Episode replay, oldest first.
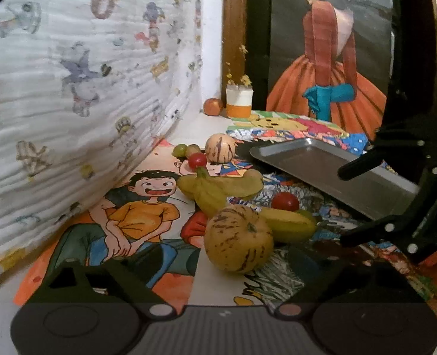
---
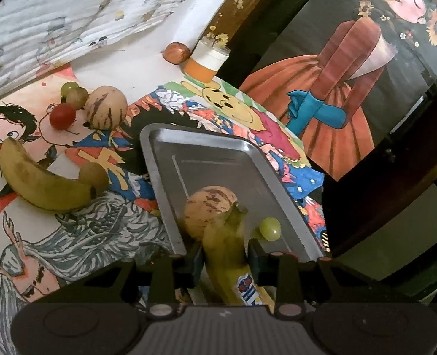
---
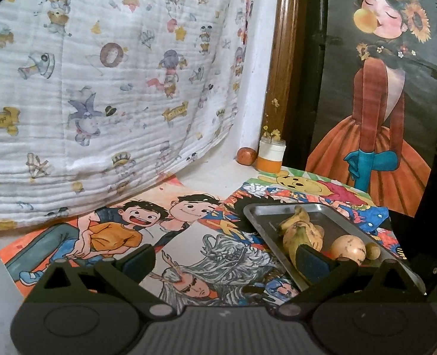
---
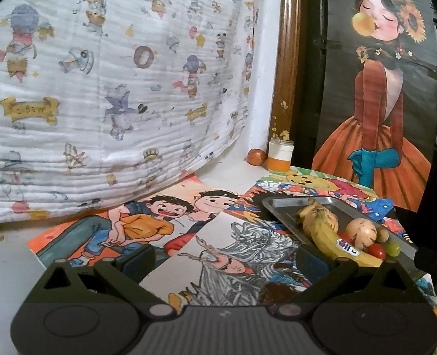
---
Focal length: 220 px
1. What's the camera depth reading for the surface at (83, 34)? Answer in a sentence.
The distance between the camera and the surface at (83, 34) comes out to 179 mm.
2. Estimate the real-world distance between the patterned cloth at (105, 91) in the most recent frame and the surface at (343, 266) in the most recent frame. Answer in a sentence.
The straight-line distance between the patterned cloth at (105, 91) in the most recent frame and the surface at (343, 266) in the most recent frame is 290 mm.
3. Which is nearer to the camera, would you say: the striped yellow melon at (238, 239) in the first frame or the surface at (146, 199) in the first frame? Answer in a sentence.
The nearer to the camera, of the striped yellow melon at (238, 239) in the first frame and the surface at (146, 199) in the first frame, is the striped yellow melon at (238, 239) in the first frame.
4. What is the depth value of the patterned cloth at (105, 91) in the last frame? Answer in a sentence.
The z-distance from the camera to the patterned cloth at (105, 91) in the last frame is 233 mm.
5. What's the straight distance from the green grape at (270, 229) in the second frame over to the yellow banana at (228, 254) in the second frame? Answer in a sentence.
The segment joining the green grape at (270, 229) in the second frame and the yellow banana at (228, 254) in the second frame has a length of 130 mm.
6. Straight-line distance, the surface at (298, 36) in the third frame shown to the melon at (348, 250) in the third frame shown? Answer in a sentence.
The distance of the surface at (298, 36) in the third frame shown from the melon at (348, 250) in the third frame shown is about 772 mm.
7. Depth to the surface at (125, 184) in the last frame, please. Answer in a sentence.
From where the picture was taken, the surface at (125, 184) in the last frame is about 297 mm away.
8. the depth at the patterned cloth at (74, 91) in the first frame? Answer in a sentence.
The patterned cloth at (74, 91) in the first frame is at a depth of 158 mm.
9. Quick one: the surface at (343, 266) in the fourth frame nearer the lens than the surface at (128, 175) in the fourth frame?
Yes.
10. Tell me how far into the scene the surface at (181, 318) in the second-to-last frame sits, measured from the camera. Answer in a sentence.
The photo places the surface at (181, 318) in the second-to-last frame at a depth of 52 mm.
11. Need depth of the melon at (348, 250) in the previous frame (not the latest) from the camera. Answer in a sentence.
Seen from the camera, the melon at (348, 250) in the previous frame (not the latest) lies at a depth of 229 mm.
